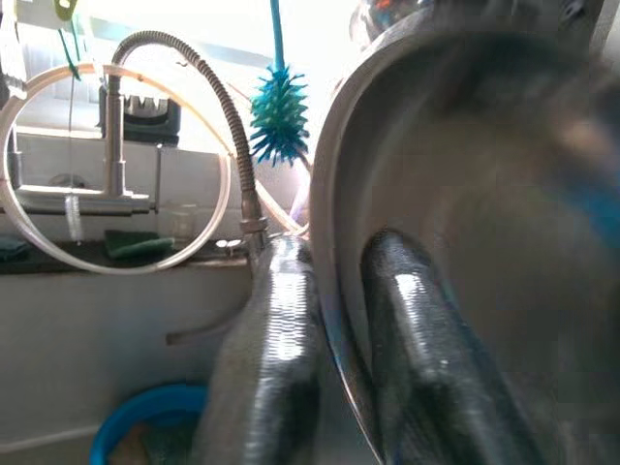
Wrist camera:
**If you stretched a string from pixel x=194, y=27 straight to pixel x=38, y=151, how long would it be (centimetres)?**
22.7 cm.

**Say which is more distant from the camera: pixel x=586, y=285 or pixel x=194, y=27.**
Pixel x=194, y=27.

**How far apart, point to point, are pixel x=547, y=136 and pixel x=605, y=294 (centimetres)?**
7.1 cm.

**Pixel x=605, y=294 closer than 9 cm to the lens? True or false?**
False.

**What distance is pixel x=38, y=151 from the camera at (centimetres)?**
42.2 cm.

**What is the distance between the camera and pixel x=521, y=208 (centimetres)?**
16.1 cm.

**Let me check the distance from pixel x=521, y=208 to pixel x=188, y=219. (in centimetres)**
40.3 cm.

